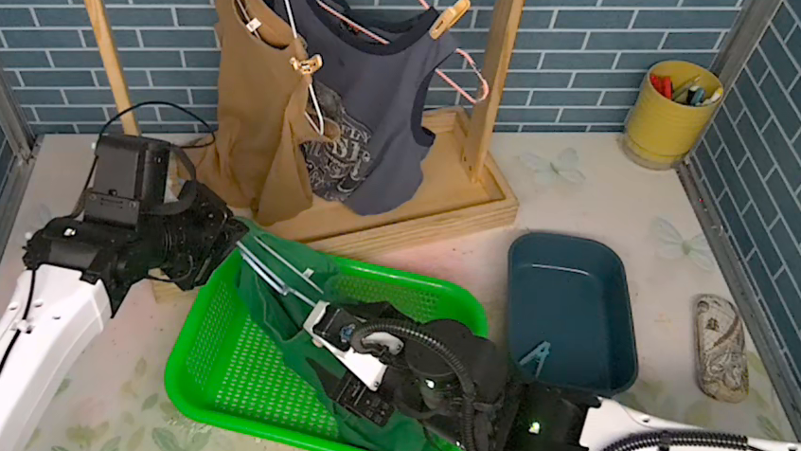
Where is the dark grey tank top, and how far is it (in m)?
(368, 145), 1.002 m
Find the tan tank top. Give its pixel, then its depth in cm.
(258, 144), 99.0 cm
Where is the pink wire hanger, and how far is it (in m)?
(334, 10), 0.916 m
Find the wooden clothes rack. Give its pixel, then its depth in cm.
(482, 195), 115.6 cm
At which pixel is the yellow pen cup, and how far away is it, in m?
(674, 106), 1.100 m
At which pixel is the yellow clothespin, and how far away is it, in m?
(452, 16), 0.764 m
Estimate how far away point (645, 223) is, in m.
1.132
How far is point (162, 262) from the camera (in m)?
0.670
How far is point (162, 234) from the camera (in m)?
0.658
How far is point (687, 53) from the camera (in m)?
1.139
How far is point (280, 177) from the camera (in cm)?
95.4
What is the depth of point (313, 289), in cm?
83.1
